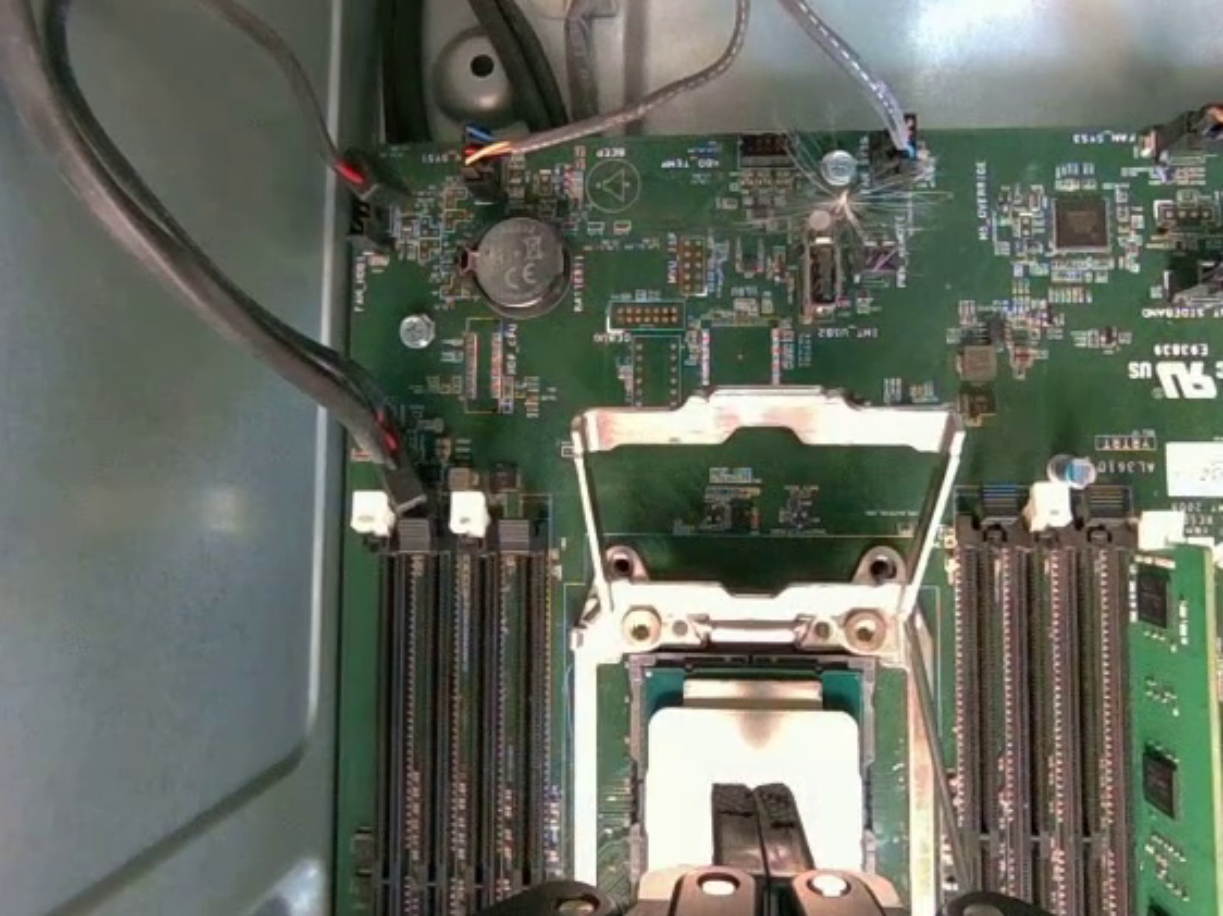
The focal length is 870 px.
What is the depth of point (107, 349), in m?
0.122
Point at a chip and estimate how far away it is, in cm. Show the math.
Pixel: (1080, 216)
Edges: (1082, 196), (1082, 251)
Apparent size = 251 - 196 = 55 px
Actual size ≈ 1.2 cm
Depth = focal length * actual size / apparent size = 870 * 1.2 / 55 = 19.0 cm
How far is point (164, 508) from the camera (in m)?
0.135
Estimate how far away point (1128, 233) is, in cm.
18.6
